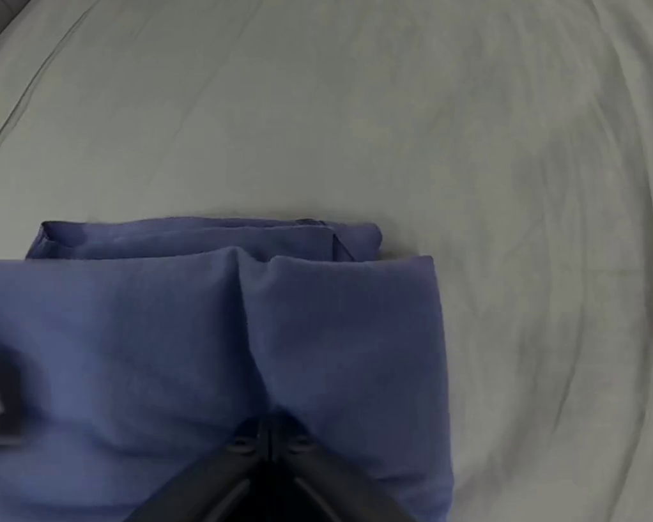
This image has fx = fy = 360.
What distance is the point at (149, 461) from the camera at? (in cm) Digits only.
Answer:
10.7
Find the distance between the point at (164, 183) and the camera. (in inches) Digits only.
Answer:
6.3
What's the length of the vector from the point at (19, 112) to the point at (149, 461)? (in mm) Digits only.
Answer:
349
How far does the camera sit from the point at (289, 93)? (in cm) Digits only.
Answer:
16.5
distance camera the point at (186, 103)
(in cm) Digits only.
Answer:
18.0
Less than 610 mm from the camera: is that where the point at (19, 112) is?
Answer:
Yes
